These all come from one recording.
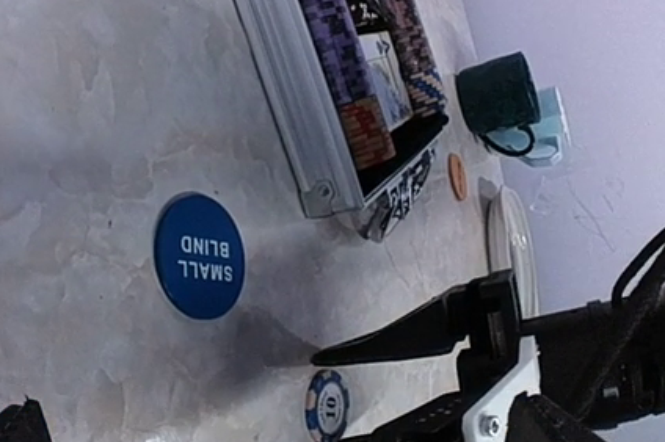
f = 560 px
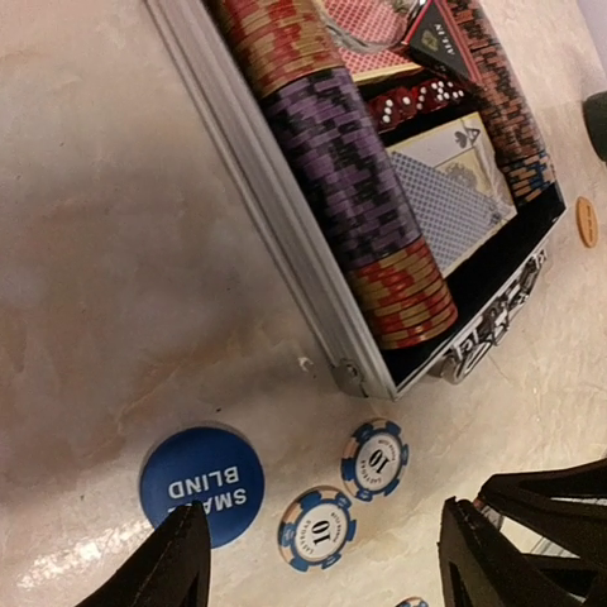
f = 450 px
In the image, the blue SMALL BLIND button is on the left.
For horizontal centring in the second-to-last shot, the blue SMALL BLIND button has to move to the right.
